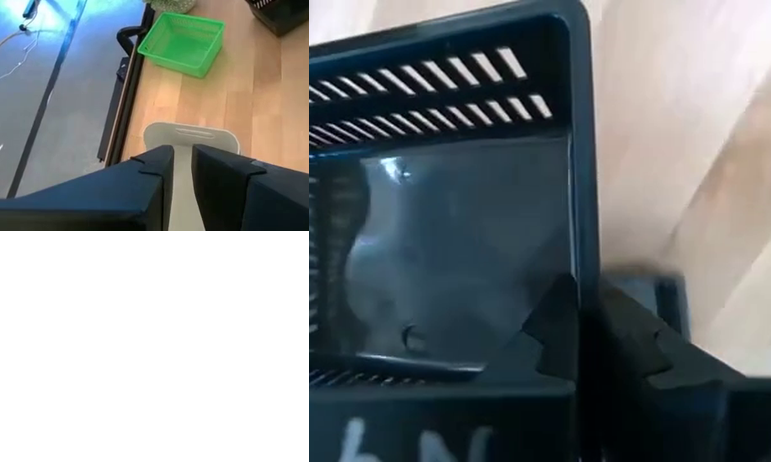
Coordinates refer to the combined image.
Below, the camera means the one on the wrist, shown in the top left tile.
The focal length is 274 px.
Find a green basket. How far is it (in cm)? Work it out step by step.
Location: (182, 42)
Edges: (149, 30), (218, 52)
Span in the image = √((218 − 149)² + (52 − 30)²) = 72 px
Physical span ≈ 15.9 cm
Distance = focal length × physical span ÷ span in the image = 274 × 15.9 ÷ 72 = 60.5 cm
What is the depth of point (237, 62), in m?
0.552
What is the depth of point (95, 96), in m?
1.680
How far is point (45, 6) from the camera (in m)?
2.398
